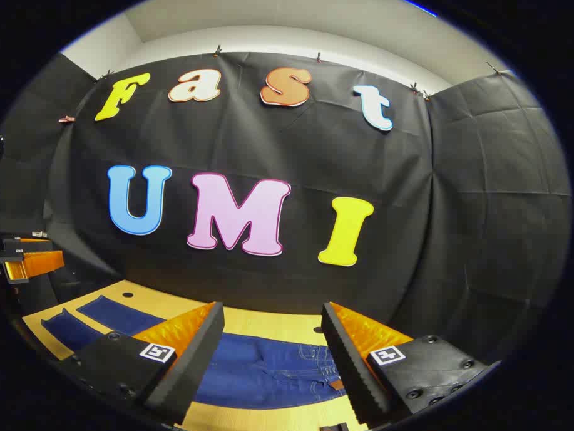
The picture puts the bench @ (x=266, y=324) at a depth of 0.682 m.
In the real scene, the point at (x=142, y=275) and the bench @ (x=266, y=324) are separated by 0.614 m, point to point.
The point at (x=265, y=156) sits 0.663 m from the camera.
